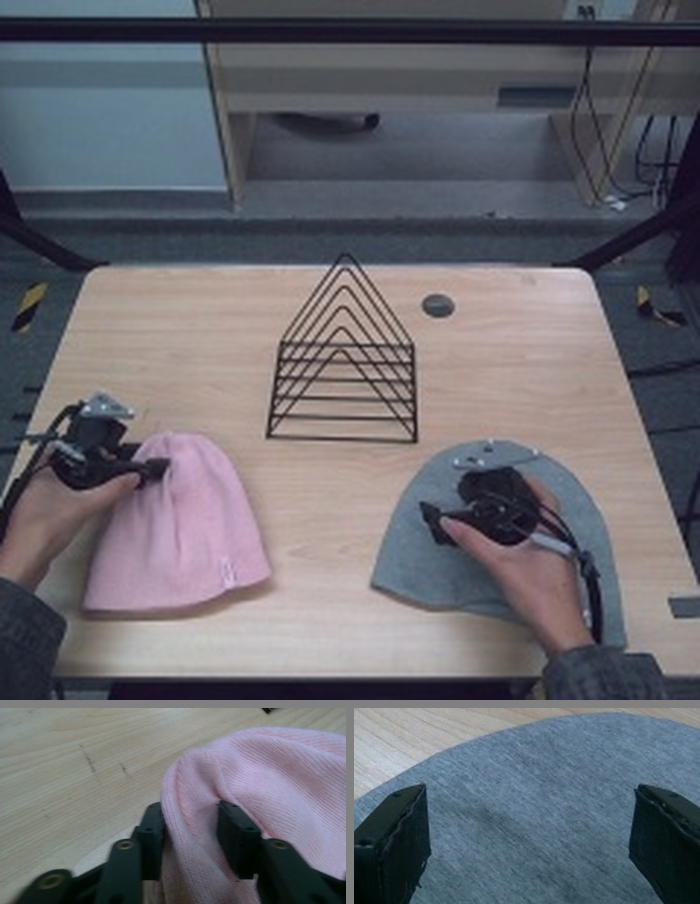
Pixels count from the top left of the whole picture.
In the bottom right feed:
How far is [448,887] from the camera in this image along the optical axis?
116mm

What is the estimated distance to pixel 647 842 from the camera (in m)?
0.089

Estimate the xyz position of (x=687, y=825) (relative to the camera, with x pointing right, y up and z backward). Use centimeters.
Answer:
(3.6, -0.4, -7.5)

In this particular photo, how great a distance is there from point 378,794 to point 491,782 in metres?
0.045

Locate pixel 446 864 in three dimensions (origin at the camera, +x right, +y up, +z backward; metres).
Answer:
(-0.030, -0.022, -0.118)

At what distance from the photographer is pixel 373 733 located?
143 millimetres

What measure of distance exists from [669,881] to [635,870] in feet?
0.136

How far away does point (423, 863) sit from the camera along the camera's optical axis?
3.57 inches

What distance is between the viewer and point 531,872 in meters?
0.119

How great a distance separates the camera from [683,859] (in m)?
0.075

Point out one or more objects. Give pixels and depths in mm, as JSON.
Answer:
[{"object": "flat grey fabric beanie", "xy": [575, 829], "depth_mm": 126}]

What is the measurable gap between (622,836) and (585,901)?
1.13 inches

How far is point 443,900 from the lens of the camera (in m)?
0.114

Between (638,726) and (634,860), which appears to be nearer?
(634,860)

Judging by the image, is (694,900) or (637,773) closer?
(694,900)

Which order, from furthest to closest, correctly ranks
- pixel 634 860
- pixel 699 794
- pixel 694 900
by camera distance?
pixel 699 794, pixel 634 860, pixel 694 900

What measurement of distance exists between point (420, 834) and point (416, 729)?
0.075 m

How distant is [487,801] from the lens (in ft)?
0.411
